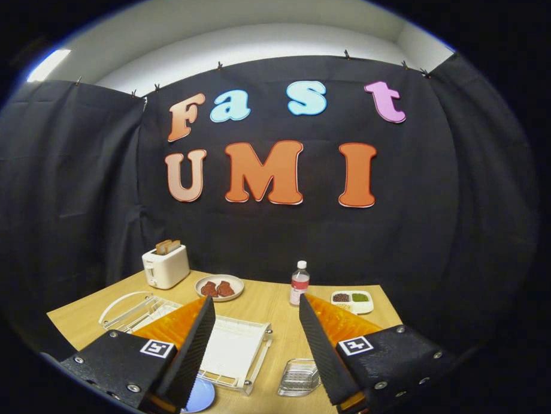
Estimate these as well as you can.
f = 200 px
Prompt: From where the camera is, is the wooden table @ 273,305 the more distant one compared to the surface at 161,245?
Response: No

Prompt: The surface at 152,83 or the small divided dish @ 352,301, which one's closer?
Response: small divided dish @ 352,301

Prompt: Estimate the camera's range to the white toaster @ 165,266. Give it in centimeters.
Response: 62.1

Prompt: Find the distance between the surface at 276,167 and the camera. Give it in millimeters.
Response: 783

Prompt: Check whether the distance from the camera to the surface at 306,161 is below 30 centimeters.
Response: No

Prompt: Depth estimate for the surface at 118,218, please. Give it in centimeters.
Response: 87.8

